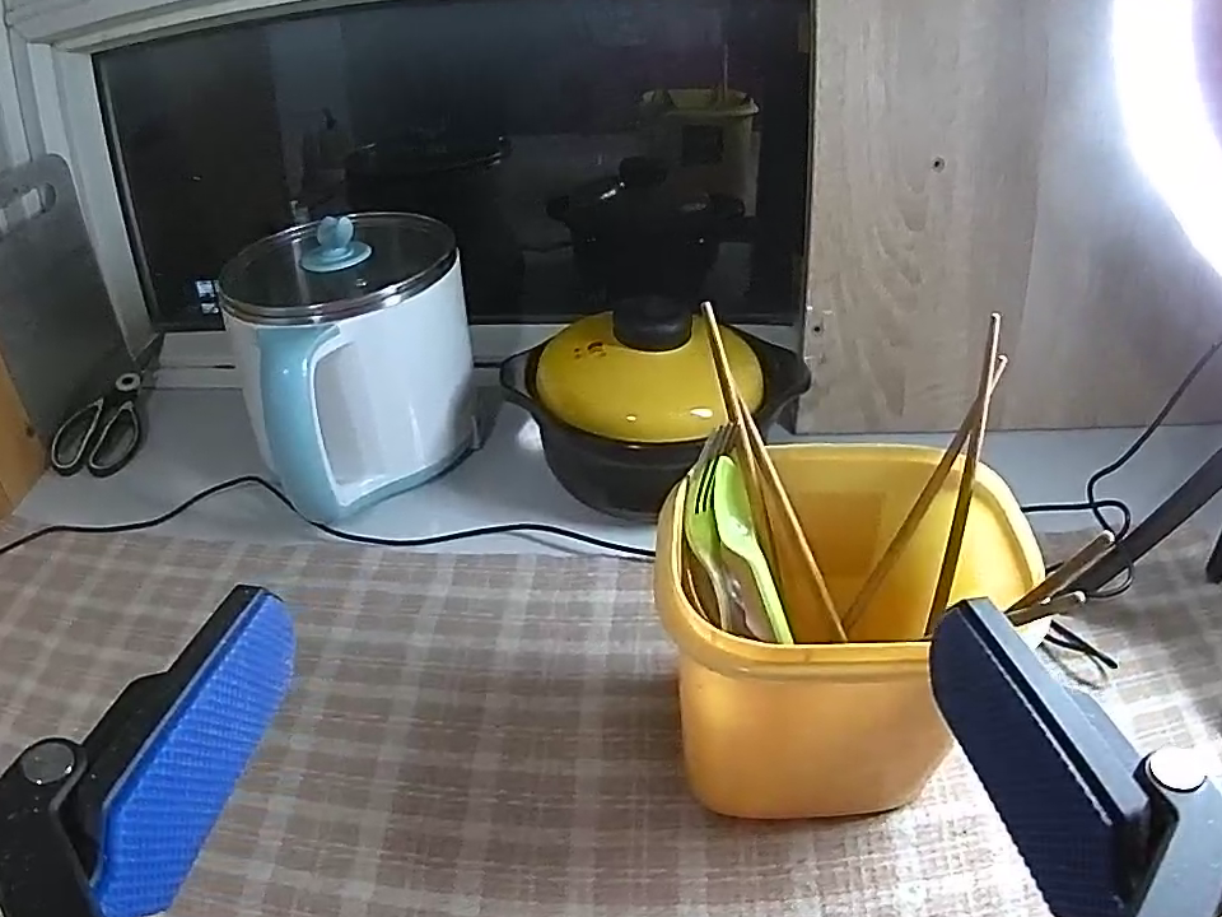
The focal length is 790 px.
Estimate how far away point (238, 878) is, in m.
0.277
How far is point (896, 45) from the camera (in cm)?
45.6
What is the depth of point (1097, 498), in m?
0.491
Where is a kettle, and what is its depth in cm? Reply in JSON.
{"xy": [359, 364], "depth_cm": 45.7}
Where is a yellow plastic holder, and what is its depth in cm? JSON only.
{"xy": [811, 708], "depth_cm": 24.7}
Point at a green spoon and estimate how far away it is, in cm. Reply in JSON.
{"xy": [747, 549], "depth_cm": 31.4}
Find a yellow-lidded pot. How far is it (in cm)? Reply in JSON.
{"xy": [652, 390], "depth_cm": 45.9}
